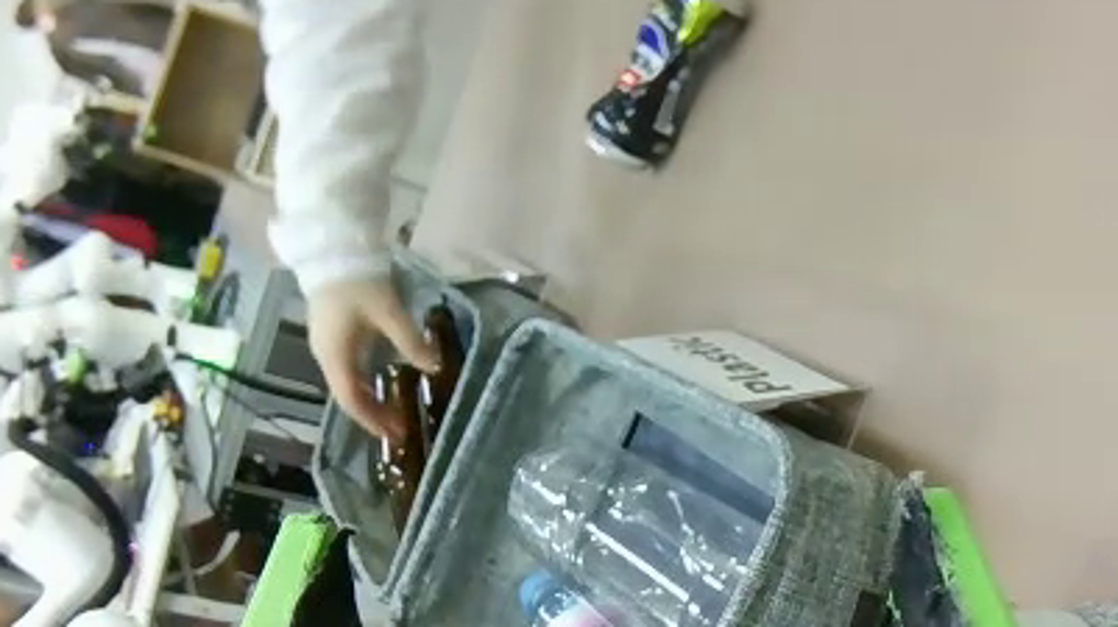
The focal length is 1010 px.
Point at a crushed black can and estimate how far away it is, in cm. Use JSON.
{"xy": [692, 20], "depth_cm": 62.0}
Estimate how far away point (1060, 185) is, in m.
0.398
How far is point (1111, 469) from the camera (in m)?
0.343
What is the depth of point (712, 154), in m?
0.631
